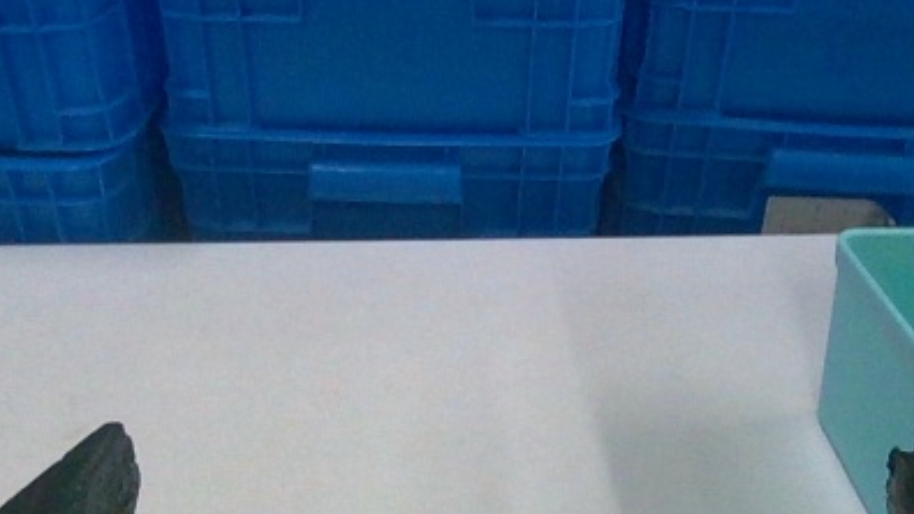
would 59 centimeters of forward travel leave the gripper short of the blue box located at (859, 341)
no
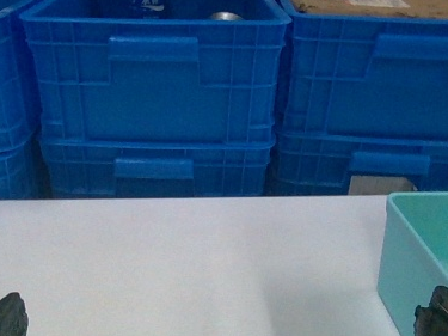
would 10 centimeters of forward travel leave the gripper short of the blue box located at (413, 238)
yes
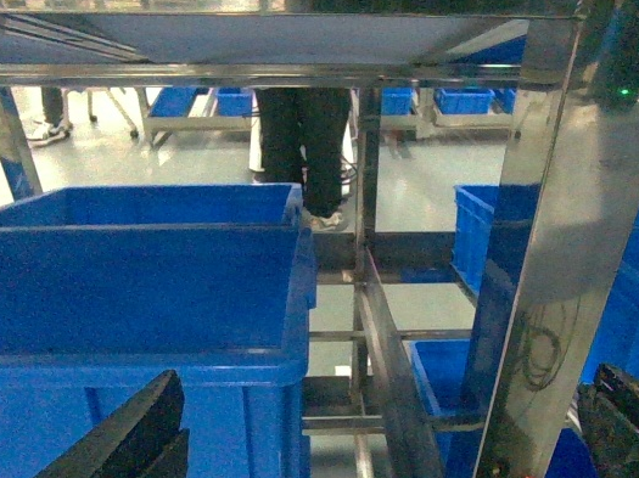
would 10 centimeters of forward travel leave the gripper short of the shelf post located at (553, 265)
no
